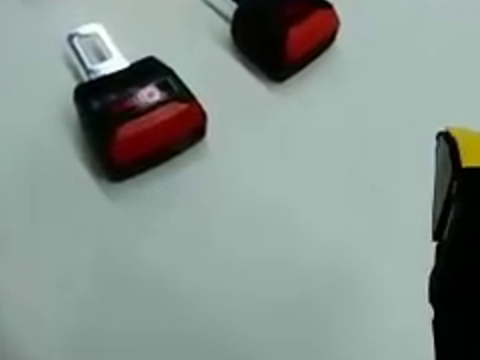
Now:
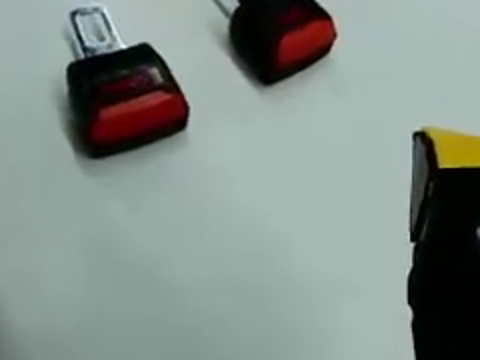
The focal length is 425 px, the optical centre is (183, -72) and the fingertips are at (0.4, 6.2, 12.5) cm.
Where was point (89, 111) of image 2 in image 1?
[104, 131]
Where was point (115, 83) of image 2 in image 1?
[125, 100]
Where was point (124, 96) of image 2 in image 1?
[138, 112]
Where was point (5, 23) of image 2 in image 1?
[0, 54]
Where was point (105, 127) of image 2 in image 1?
[123, 146]
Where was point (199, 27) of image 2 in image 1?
[199, 33]
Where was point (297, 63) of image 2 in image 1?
[304, 56]
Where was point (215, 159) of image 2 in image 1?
[235, 161]
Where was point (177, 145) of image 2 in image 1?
[198, 154]
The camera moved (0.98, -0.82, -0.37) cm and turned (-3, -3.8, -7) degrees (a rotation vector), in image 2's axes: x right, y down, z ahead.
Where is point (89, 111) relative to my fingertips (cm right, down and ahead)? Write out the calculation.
In image 1: (104, 131)
Lens distortion: large, but it mostly cancels out here
Without the rotation = (104, 131) rotated by (3, 3.8, 7) degrees = (112, 93)
Shift in x = 112 - 89 = 23 px
Pixels from centre = 112 - 183 = -71 px
Depth = (focal length * move right - pixels from centre * move ahead) / shift = (425 * 0.98 - (-71) * (-0.37)) / 23 = (416.5 - 26.27) / 23 = 390.23 / 23 = 17.0 cm
Right of the camera ~ -4.1 cm
Down from the camera ~ 7.9 cm
Offset = (right, down, depth) - fingertips = (-4.1, 7.9, 17.0) - (0.4, 6.2, 12.5) = (-4.5, 1.7, 4.5) cm
Would closing now pinch that exact spot? no
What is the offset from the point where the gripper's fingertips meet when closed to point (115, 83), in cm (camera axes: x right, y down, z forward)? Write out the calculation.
In image 1: (125, 100)
Lens distortion: large, but it mostly cancels out here
Without the rotation = (125, 100) rotated by (3, 3.8, 7) degrees = (136, 67)
Shift in x = 136 - 115 = 21 px
Pixels from centre = 136 - 183 = -47 px
Depth = (focal length * move right - pixels from centre * move ahead) / shift = (425 * 0.98 - (-47) * (-0.37)) / 21 = (416.5 - 17.39) / 21 = 399.11 / 21 = 19.0 cm
Right of the camera ~ -3.2 cm
Down from the camera ~ 7.3 cm
Offset = (right, down, depth) - fingertips = (-3.2, 7.3, 19.0) - (0.4, 6.2, 12.5) = (-3.6, 1.1, 6.5) cm
Would closing now pinch that exact spot? no
